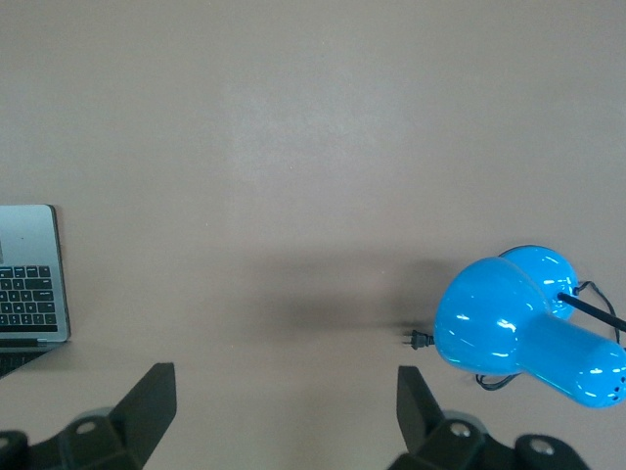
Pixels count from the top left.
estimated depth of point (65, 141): 546 millimeters.
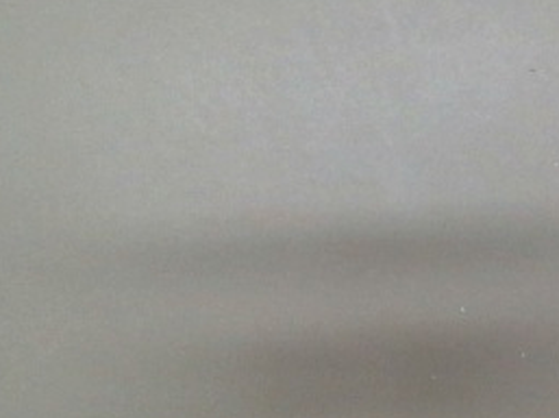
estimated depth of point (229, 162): 544 millimeters.
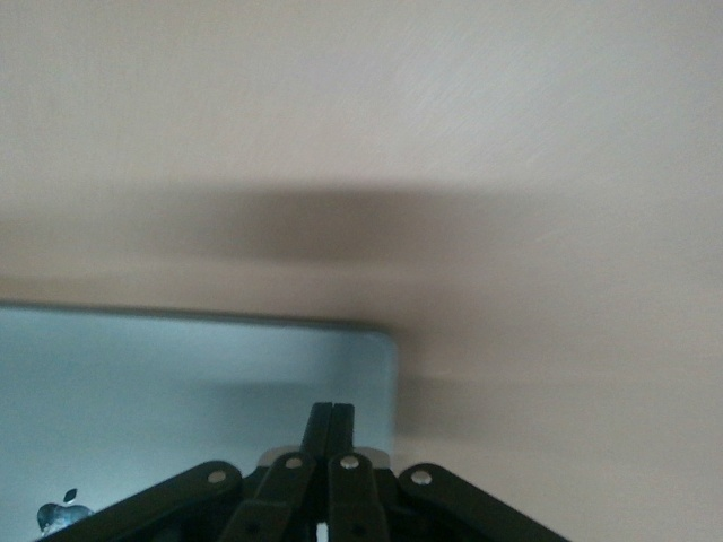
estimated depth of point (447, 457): 196 millimeters.
